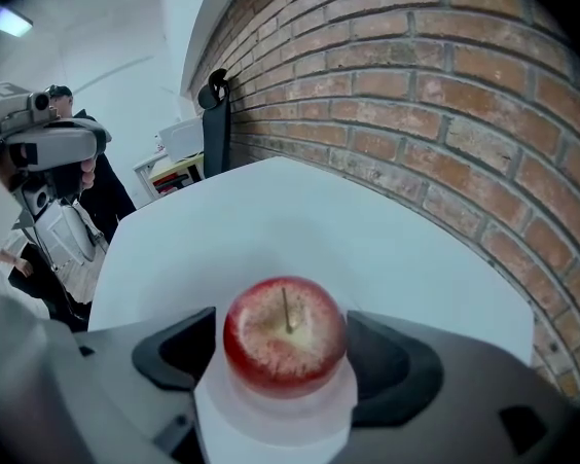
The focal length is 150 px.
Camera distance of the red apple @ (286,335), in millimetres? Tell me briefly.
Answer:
The camera sees the red apple @ (286,335) at a depth of 65 millimetres.
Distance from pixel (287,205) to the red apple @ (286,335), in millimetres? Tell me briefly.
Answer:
The distance from the red apple @ (286,335) to pixel (287,205) is 265 millimetres.
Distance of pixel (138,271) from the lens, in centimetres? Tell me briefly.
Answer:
Pixel (138,271) is at a depth of 20.0 centimetres.
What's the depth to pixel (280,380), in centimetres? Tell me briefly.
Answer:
Measured from the camera, pixel (280,380) is 5.4 centimetres away.
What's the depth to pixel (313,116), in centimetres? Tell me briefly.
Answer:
From where the picture was taken, pixel (313,116) is about 36.4 centimetres away.
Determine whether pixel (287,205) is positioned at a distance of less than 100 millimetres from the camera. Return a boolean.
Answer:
false
